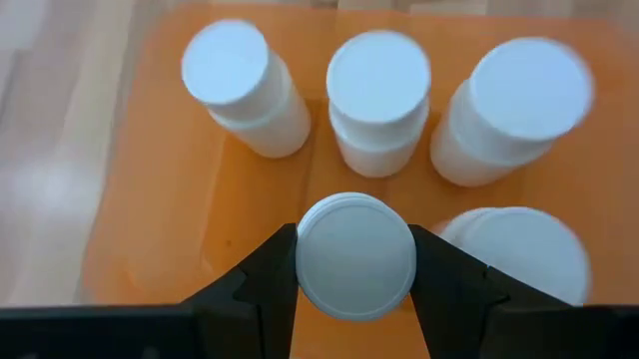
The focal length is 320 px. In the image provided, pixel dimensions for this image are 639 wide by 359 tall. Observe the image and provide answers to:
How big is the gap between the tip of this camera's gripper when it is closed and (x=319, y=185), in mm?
92

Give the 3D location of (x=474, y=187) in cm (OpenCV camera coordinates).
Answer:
(8.6, 0.3, 18.3)

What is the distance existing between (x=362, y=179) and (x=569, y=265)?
4.44 inches

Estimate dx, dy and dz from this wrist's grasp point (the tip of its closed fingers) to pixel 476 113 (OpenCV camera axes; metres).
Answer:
(0.046, -0.044, 0.007)

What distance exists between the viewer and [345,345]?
177 mm

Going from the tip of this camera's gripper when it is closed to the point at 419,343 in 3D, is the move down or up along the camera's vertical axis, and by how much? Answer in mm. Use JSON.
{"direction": "down", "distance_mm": 66}

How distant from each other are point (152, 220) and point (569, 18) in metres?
0.292

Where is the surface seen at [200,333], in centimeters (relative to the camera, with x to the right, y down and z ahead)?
(-1.4, 1.8, 3.8)

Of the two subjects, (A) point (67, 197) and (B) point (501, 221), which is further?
(A) point (67, 197)

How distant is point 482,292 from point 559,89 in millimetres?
87

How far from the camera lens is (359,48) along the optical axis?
123mm

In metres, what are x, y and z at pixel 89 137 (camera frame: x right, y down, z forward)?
(-0.170, -0.033, 0.233)

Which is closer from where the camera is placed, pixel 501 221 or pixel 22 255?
pixel 501 221

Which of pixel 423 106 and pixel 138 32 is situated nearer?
pixel 423 106

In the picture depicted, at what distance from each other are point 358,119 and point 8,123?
28.3 centimetres

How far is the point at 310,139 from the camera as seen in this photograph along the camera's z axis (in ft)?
0.668

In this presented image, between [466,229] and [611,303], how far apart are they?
12.5 cm

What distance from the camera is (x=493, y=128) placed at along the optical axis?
0.114 meters

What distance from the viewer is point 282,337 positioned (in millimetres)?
79

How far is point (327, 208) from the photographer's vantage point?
0.352ft

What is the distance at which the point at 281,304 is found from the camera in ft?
0.254

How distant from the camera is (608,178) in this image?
0.176 m

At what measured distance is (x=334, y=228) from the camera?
107mm

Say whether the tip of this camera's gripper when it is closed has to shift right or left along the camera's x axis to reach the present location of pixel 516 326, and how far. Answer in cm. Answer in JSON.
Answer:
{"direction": "right", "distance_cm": 2.2}

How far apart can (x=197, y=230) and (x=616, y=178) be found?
247 mm
